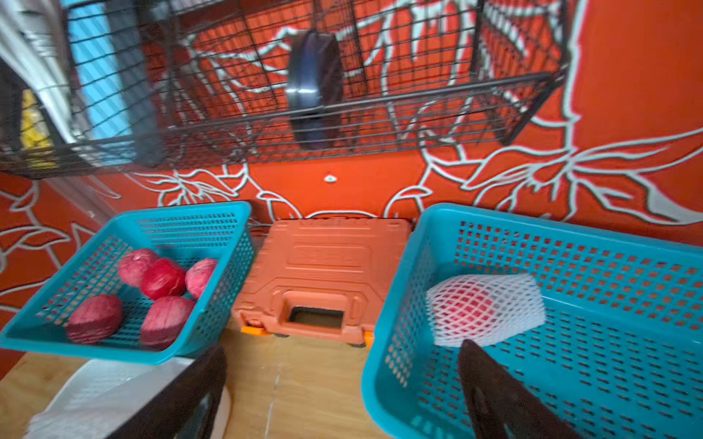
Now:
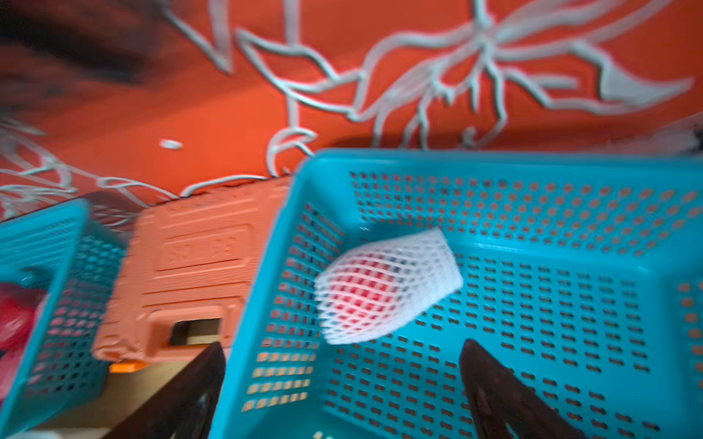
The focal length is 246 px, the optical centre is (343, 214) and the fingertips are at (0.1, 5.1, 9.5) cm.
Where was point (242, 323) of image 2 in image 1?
[385, 306]
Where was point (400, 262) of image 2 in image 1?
[496, 292]
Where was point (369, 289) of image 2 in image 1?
[471, 306]
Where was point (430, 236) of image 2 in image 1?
[522, 277]
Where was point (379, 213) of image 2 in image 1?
[472, 258]
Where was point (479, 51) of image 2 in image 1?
[563, 165]
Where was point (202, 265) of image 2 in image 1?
[328, 266]
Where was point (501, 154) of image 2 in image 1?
[581, 226]
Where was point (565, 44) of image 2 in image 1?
[623, 171]
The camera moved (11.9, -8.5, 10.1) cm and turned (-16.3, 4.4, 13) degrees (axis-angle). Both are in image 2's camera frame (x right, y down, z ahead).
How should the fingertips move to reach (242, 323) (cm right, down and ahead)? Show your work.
In image 1: (385, 306)
Lens distortion: small
Corrected for the turn = (385, 306) rotated by (16.3, -4.4, -13) degrees = (375, 223)
Disparity in x = 375 − 242 = 133 px
Pixels from centre = 375 − 343 = 32 px
Depth = (focal length × move right − pixels from centre × move ahead) / disparity = (246 × 11.9 − 32 × 10.1) / 133 = (2927.4 − 323.2) / 133 = 2604.2 / 133 = 19.6 cm
Right of the camera ≈ -8.0 cm
Down from the camera ≈ 8.1 cm
Offset = (right, down, depth) − fingertips = (-8.0, 8.1, 19.6) − (0.1, 5.1, 9.5) = (-8.1, 3.0, 10.1) cm
Between the fingers? no
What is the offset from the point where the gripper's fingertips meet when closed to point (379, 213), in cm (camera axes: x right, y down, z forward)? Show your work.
In image 1: (472, 258)
Lens distortion: small
Corrected for the turn = (472, 258) rotated by (16.3, -4.4, -13) degrees = (448, 161)
Disparity in x = 448 − 379 = 69 px
Pixels from centre = 448 − 343 = 105 px
Depth = (focal length × move right − pixels from centre × move ahead) / disparity = (246 × 11.9 − 105 × 10.1) / 69 = (2927.4 − 1060.5) / 69 = 1866.9 / 69 = 27.1 cm
Right of the camera = (x − centre x) × depth / focal length = (379 − 343) × 27.1 / 246 = 4.0 cm
Down from the camera = (y − centre y) × depth / focal length = (213 − 214) × 27.1 / 246 = -0.1 cm
Offset = (right, down, depth) − fingertips = (4.0, -0.1, 27.1) − (0.1, 5.1, 9.5) = (3.9, -5.2, 17.6) cm
Between the fingers? no
